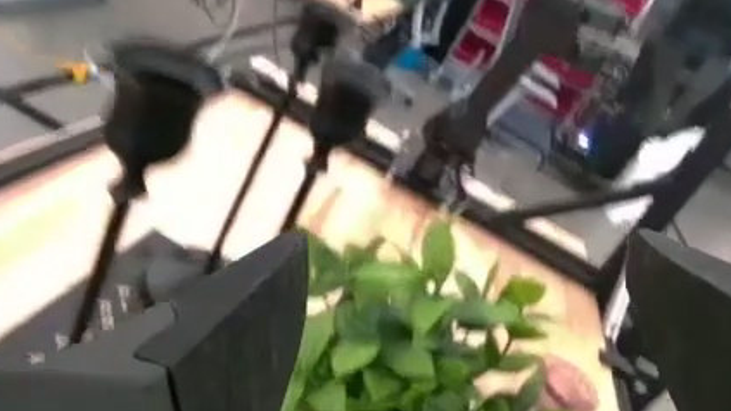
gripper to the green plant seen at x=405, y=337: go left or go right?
left
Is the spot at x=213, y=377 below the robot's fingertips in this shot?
yes
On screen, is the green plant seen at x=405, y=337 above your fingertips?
no
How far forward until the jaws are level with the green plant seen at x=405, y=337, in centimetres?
8.9 centimetres
